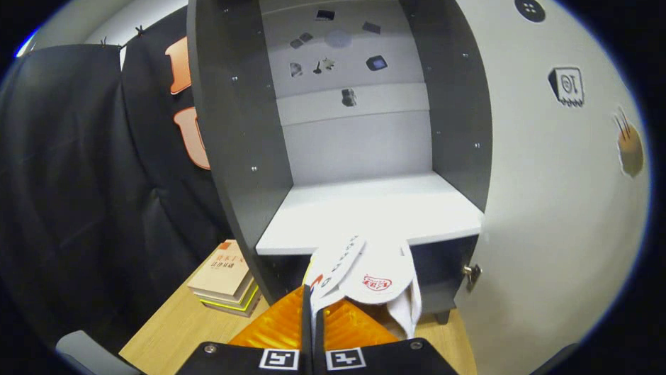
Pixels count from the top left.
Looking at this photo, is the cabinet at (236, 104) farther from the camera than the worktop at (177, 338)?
No.

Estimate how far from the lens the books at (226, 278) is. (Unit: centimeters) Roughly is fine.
Somewhere near 49 centimeters.

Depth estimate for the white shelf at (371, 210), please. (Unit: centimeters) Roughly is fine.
I'd estimate 40 centimeters.

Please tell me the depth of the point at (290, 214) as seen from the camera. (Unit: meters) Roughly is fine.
It's roughly 0.42 meters from the lens.

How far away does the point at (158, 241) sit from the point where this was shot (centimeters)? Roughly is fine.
Estimated at 81 centimeters.

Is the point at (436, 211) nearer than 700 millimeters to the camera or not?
Yes.

